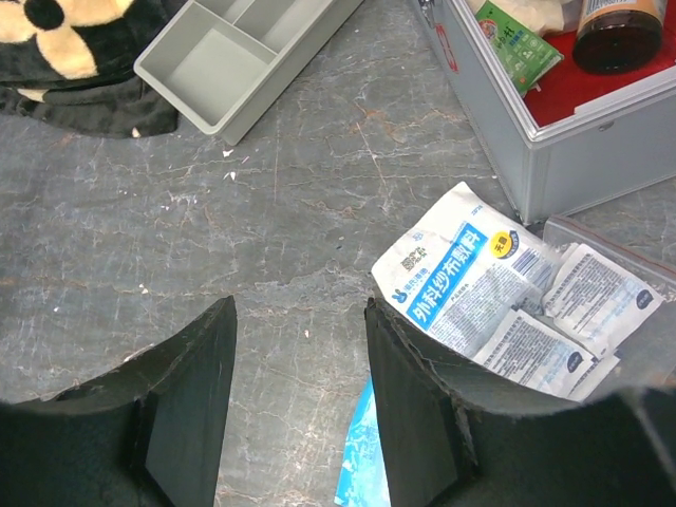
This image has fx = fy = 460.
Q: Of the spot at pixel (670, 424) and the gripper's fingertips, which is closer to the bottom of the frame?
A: the spot at pixel (670, 424)
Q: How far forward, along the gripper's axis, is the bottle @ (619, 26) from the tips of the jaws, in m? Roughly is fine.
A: 0.19 metres
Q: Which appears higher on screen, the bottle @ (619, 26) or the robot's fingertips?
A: the bottle @ (619, 26)
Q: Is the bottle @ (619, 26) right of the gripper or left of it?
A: right
